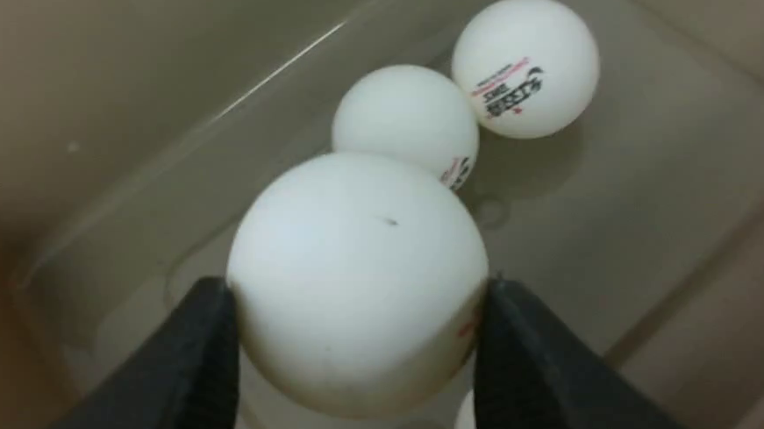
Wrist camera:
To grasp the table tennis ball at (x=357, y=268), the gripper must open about 3.7 cm.
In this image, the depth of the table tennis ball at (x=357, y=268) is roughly 10.9 cm.
